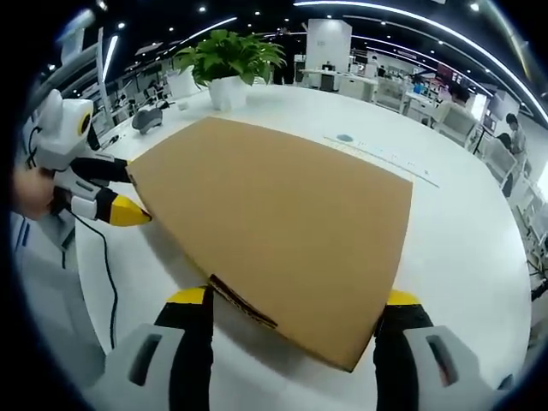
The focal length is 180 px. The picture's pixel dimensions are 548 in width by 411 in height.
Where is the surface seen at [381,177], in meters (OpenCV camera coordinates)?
(0.076, -0.025, 0.131)

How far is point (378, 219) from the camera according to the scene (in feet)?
0.343

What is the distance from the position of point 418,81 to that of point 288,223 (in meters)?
6.679

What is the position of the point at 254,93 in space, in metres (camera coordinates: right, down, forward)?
(-0.164, -0.570, 0.752)

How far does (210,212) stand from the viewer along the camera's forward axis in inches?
4.27

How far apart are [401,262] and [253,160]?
0.653 ft

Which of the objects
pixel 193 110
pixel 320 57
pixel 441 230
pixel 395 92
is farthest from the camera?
pixel 320 57

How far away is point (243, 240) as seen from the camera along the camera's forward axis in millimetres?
96

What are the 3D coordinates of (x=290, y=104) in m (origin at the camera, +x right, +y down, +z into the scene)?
(0.010, -0.379, 0.580)

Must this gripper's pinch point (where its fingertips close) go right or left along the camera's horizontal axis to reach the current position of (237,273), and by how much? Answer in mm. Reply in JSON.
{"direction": "left", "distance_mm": 37}

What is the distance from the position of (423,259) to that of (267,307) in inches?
8.43

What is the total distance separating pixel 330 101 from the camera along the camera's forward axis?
2.150ft

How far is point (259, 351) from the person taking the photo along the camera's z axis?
0.120 meters

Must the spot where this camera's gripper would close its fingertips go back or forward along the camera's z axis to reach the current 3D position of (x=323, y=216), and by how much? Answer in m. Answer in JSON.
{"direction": "back", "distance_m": 0.020}

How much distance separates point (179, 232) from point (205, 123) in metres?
0.177

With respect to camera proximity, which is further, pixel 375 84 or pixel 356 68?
pixel 356 68

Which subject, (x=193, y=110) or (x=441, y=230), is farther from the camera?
(x=193, y=110)

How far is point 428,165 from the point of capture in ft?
1.126

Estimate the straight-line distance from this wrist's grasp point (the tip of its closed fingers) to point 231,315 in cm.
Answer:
7.9

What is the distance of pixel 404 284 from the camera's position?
16.0 centimetres

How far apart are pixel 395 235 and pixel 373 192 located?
37 mm

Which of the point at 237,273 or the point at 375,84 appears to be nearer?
the point at 237,273

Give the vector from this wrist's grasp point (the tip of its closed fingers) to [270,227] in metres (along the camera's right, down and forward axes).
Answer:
(-0.021, -0.045, -0.025)

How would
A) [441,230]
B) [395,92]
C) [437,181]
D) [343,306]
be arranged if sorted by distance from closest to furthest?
[343,306] → [441,230] → [437,181] → [395,92]

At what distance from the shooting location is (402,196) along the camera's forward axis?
0.385 ft

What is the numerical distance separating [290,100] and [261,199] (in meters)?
0.667

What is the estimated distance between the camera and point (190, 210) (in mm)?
109
